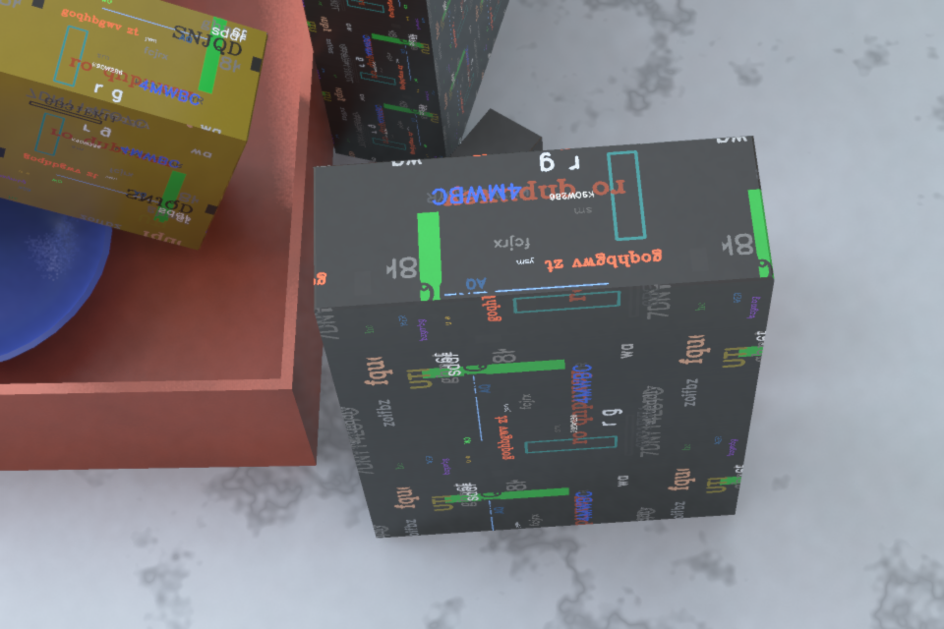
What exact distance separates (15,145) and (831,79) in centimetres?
38.7

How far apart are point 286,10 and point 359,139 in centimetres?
10.1

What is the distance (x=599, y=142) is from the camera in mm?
888

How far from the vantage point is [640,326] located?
2.098 feet

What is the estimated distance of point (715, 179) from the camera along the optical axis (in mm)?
635

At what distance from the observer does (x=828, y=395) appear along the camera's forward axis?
0.82 metres

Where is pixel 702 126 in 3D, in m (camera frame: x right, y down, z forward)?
(0.111, -0.090, 0.889)

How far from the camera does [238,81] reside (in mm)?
789

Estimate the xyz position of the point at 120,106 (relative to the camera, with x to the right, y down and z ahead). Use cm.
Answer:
(-14.5, -8.6, 76.3)

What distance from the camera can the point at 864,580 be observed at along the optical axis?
77.3cm

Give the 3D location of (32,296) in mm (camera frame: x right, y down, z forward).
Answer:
(-203, -8, 856)

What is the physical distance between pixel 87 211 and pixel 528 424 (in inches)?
9.85

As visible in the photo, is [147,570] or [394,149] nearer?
[147,570]

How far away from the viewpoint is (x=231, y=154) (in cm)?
78.5

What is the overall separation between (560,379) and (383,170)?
0.10 meters

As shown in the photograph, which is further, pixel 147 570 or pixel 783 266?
pixel 783 266

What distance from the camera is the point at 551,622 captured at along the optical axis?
2.534 ft

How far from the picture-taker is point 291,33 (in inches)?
36.49

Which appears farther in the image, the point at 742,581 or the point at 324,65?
the point at 324,65

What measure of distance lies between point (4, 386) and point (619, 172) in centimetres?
28.0

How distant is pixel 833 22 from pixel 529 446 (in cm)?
31.7
